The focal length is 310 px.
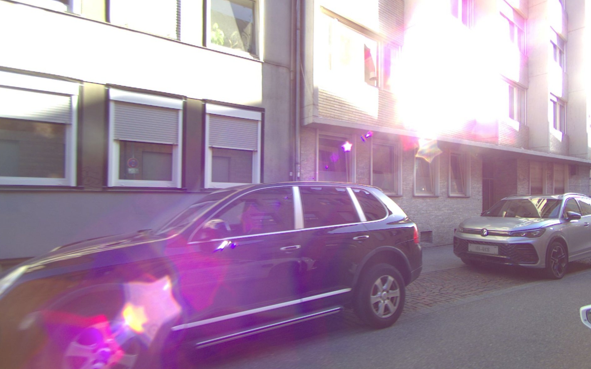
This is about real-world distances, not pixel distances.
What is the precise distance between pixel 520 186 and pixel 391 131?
8.42m

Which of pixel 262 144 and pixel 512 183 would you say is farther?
pixel 512 183

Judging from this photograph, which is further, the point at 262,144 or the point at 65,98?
the point at 262,144

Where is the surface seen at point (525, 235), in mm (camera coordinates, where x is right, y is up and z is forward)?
(4359, -927, 5787)

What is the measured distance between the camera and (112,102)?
521 cm

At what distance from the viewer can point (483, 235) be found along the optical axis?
6241mm

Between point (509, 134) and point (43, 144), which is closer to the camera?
point (509, 134)

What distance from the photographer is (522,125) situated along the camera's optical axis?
12.3 m

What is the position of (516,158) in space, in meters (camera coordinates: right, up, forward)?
(9.03, 1.02, 12.49)

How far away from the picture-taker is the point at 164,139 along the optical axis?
5.62 meters

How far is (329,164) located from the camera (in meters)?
12.2

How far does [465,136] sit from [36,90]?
10815 mm

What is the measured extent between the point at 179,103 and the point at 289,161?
2486 mm

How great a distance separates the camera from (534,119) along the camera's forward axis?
12.0 m

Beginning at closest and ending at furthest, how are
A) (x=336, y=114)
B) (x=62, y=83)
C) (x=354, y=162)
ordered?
(x=62, y=83) < (x=336, y=114) < (x=354, y=162)

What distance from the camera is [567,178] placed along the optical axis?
1440cm

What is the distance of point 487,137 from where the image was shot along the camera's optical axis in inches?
406

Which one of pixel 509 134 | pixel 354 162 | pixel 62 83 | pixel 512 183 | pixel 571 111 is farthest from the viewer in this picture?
pixel 571 111

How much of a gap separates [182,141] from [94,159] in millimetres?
1433

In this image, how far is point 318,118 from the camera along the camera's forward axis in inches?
268

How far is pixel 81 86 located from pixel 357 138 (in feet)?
19.3

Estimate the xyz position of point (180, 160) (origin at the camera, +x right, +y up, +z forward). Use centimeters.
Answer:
(-212, 43, 568)

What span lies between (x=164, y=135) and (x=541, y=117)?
13.8 meters
